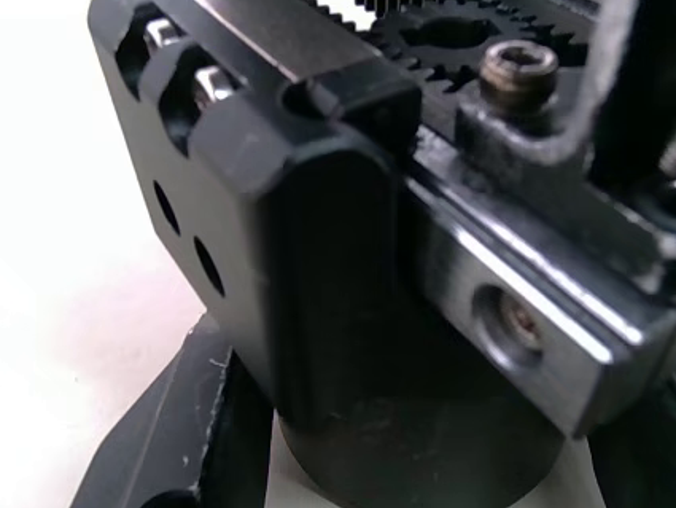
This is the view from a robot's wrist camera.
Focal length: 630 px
Prompt: Which is the more faraway one, the socket-head screw near (x=519, y=70) or point (x=296, y=449)?
Response: Point (x=296, y=449).

Prompt: Which is the more faraway one, point (x=132, y=416) or point (x=53, y=454)?
Response: Point (x=53, y=454).

Prompt: What's the range from the camera to point (x=124, y=29) (mm)?
Response: 64 millimeters.

Prompt: How far off is point (x=153, y=27) from whoever took this picture (mm)?
Response: 63 millimeters.

Prompt: If I'm looking through this camera, how far away is point (x=215, y=476) (mm)?
Response: 61 millimeters.

Prompt: What is the depth value of point (x=260, y=497) (mm)?
Response: 76 millimeters.

Prompt: What is the true 3D distance from point (x=260, y=497) to the socket-head screw near (x=519, y=70) (mm)?
Response: 57 millimeters.

